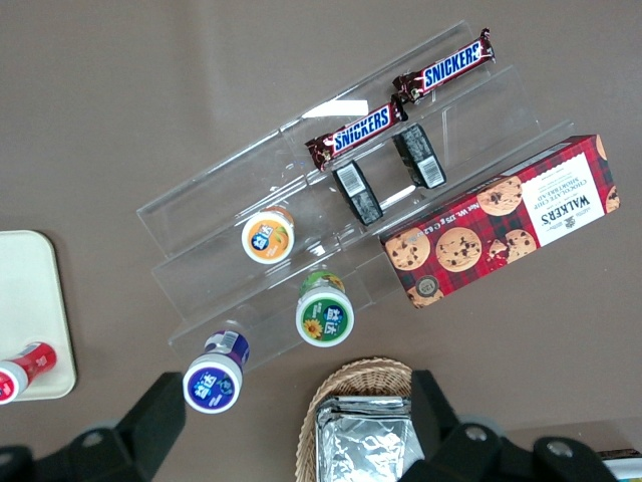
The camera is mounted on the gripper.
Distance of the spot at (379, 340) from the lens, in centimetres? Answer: 61.6 cm
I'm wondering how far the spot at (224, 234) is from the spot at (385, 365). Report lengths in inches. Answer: 12.0 in
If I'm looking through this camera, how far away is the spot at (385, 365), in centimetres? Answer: 59.4 cm
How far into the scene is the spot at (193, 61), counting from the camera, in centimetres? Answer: 54.2 cm
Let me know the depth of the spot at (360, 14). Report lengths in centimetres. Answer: 53.5 cm
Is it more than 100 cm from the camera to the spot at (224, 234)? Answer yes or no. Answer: no
